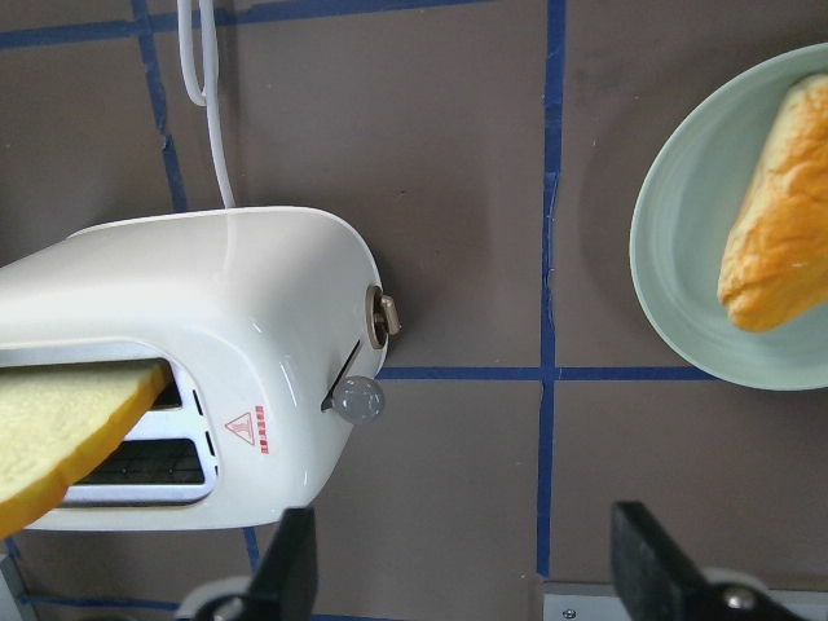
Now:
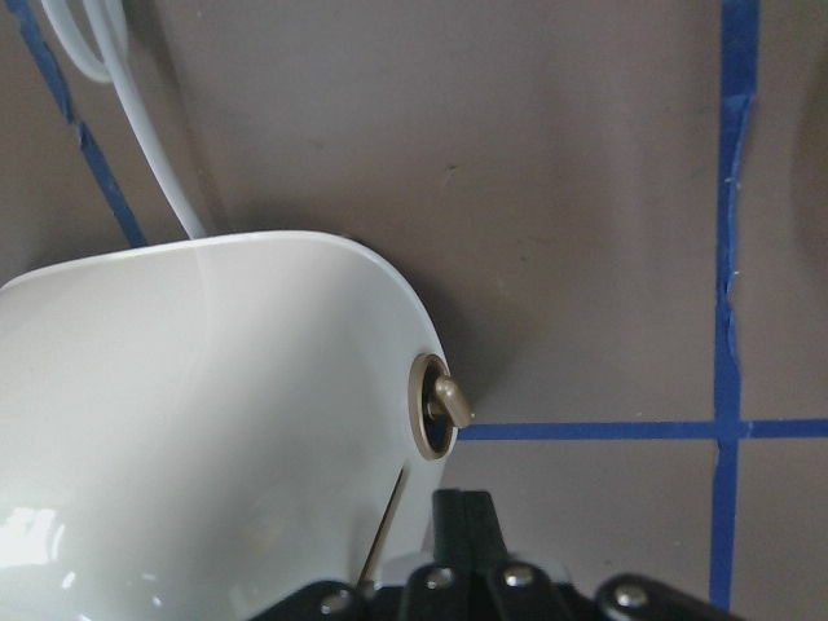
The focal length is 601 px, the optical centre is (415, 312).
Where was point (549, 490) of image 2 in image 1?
[437, 420]
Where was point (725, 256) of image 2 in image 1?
[546, 259]
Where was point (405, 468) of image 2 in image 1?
[360, 341]
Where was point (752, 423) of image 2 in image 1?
[561, 369]
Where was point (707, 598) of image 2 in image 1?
[535, 509]
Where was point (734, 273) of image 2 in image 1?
[551, 270]
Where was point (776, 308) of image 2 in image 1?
[573, 293]
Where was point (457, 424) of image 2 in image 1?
[390, 331]
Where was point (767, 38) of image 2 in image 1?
[566, 145]
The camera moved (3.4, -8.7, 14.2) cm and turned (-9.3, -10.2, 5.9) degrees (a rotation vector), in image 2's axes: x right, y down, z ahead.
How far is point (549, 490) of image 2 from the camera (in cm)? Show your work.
Same point in image 1: (437, 420)
Lens distortion: small
Without the rotation = (437, 420) rotated by (9.3, 10.2, -5.9) degrees = (551, 314)
Shift in y = 314 − 490 = -176 px
Pixels from centre = 314 − 312 = 2 px
Depth = (focal length × move down − pixels from centre × move ahead) / shift = (601 × (-8.7) − 2 × 14.2) / (-176) = (-5228.7 − 28.4) / (-176) = -5257.1 / (-176) = 29.9 cm
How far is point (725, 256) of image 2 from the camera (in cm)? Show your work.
Same point in image 1: (546, 259)
Lens distortion: small
Without the rotation = (546, 259) rotated by (9.3, 10.2, -5.9) degrees = (658, 132)
Shift in y = 132 − 256 = -124 px
Pixels from centre = 132 − 312 = -180 px
Depth = (focal length × move down − pixels from centre × move ahead) / shift = (601 × (-8.7) − (-180) × 14.2) / (-124) = (-5228.7 − (-2556)) / (-124) = -2672.7 / (-124) = 21.6 cm
